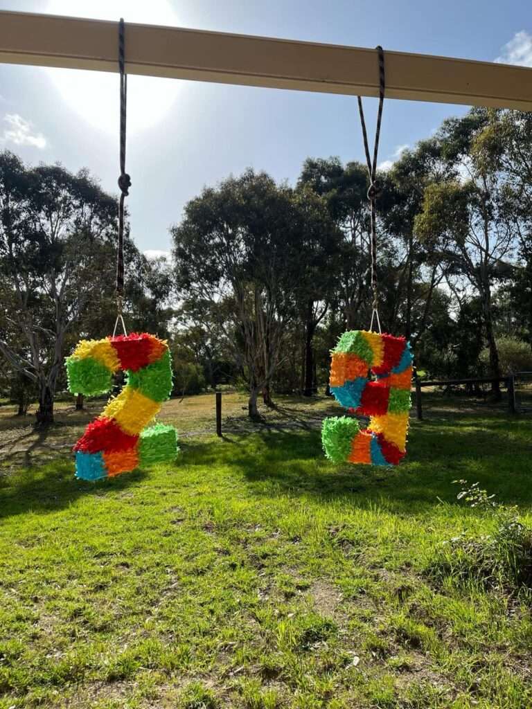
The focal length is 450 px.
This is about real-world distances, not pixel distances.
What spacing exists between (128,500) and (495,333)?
24767 mm

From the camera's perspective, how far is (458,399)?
18000 millimetres

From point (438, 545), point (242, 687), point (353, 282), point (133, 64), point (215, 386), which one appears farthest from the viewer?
point (215, 386)

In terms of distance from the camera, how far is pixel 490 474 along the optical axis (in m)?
5.82

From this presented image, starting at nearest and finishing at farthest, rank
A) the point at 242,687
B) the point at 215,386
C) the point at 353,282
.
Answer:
the point at 242,687, the point at 353,282, the point at 215,386

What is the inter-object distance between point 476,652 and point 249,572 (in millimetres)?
1563

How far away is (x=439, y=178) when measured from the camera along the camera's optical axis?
15945mm

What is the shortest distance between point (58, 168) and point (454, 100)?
44.5 ft

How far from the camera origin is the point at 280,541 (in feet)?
12.7

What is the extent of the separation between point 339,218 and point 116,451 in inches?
695

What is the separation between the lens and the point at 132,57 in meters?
1.69

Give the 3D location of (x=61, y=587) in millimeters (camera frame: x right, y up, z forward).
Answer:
(-1456, -1664, 3201)

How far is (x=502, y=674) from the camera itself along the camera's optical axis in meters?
2.18

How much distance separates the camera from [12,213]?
41.5 feet

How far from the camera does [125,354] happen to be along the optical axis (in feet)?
5.64

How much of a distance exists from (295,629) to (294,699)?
1.68ft

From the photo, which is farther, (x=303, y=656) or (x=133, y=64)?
(x=303, y=656)

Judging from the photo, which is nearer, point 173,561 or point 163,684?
point 163,684

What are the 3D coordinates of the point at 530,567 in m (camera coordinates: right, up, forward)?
(1.73, -1.39, 2.93)

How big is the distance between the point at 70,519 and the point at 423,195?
14558 mm

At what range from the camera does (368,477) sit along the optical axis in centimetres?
598

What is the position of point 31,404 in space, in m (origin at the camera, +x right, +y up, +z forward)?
(-11.17, -2.39, 21.38)
